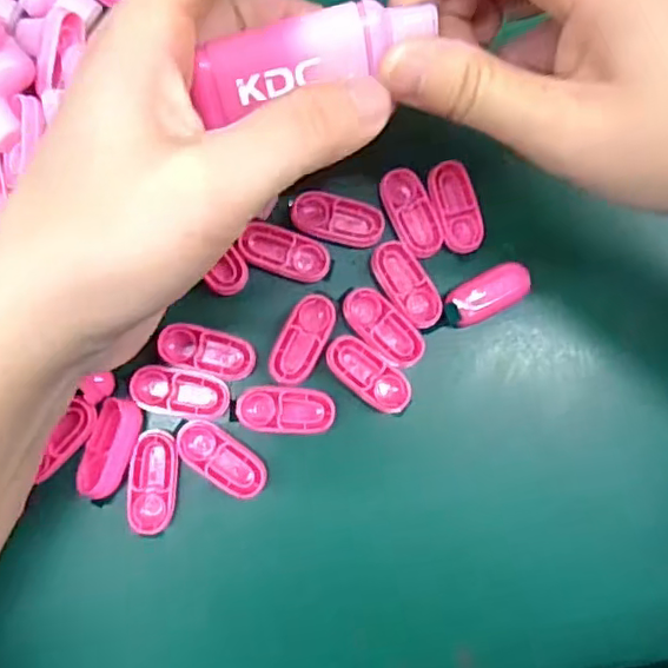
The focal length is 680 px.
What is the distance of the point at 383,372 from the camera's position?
0.804ft

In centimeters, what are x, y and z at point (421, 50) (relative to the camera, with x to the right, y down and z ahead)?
(2.3, -7.5, 17.9)

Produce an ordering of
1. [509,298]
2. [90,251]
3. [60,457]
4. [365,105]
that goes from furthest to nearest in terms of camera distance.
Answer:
[509,298] → [60,457] → [365,105] → [90,251]

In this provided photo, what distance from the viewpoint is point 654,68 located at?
0.526ft

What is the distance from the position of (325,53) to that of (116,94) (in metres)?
0.059

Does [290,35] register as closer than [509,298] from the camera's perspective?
Yes

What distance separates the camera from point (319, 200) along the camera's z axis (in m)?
0.249

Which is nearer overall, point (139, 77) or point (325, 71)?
point (139, 77)

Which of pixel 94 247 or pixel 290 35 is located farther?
pixel 290 35

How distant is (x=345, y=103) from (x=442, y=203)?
0.102 m

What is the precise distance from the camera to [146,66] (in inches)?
6.07

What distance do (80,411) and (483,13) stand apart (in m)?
0.184

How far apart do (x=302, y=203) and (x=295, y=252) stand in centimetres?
1.9

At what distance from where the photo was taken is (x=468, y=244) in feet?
0.828

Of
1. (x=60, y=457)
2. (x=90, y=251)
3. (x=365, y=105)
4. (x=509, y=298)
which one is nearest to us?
(x=90, y=251)

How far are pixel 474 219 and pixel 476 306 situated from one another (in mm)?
33

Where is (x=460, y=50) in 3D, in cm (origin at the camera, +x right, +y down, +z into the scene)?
(3.3, -7.5, 18.0)

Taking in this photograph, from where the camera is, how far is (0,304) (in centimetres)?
14.6

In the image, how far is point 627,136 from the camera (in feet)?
0.553

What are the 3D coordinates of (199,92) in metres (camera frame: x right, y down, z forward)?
(-0.035, -0.064, 0.178)

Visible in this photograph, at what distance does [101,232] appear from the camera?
14.2 centimetres

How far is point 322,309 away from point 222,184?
107mm

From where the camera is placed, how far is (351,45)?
0.590 ft
